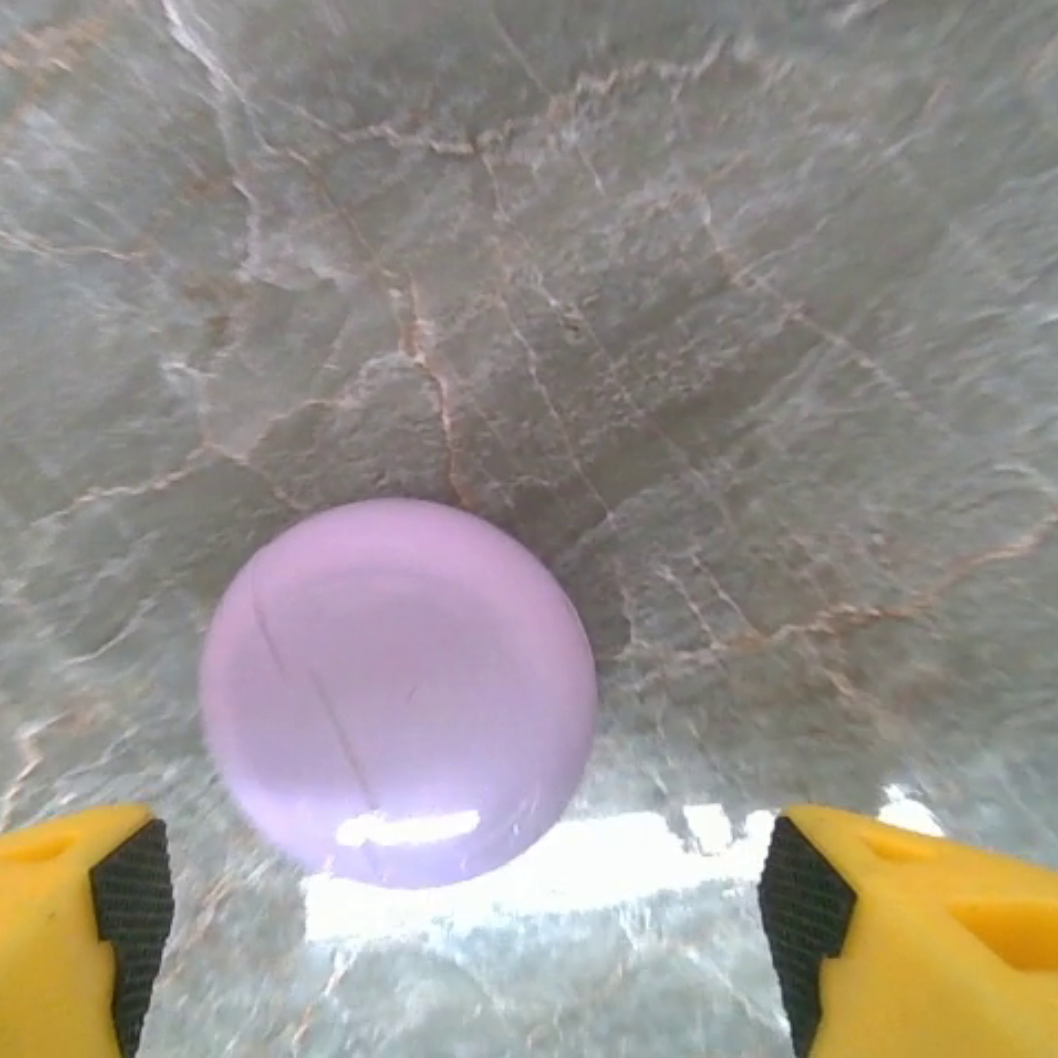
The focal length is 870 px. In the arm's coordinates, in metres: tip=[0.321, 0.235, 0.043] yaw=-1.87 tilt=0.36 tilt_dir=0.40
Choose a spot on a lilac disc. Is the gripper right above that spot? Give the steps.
Lilac disc: at (401, 691)
Going straight down, the gripper lands at: (483, 805)
Offset right in the image ~ -0.009 m
Offset up in the image ~ 0.014 m
Image right, in the arm's axes = (cos(yaw), sin(yaw)) = (cos(-1.87), sin(-1.87)) = (-0.295, -0.956)
Image up, in the arm's axes = (-sin(yaw), cos(yaw)) = (0.956, -0.295)
Move = offset right * image right + offset up * image up = -0.009 * (-0.295, -0.956) + 0.014 * (0.956, -0.295) = (0.016, 0.004) m
Goal = tip + move = (0.321, 0.235) + (0.016, 0.004) = (0.337, 0.239) m
Length of the move = sqrt(0.016**2 + 0.004**2) = 0.016 m
Lined up (within 0.02 m)? 0.016 < 0.02, so yes
